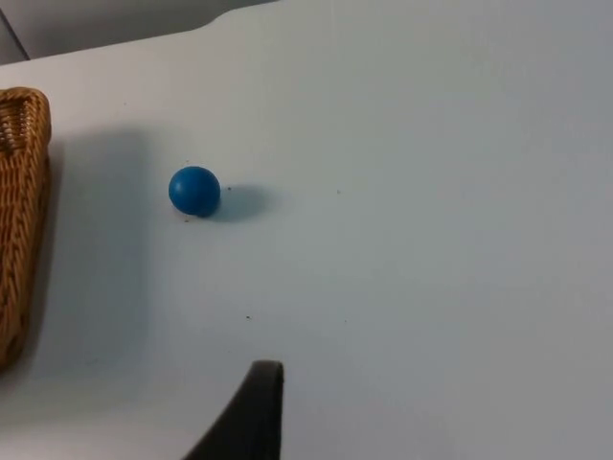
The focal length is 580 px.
Tell me how wide the ball is. Report lengths in millimeters. No need to be exact. Just the number.
42
Range to the ball? Report lengths in millimeters. No need to be exact. Just the number.
480
I want to know how far the basket is from the camera. Report lengths in millimeters. No need to be exact. Just the number.
563
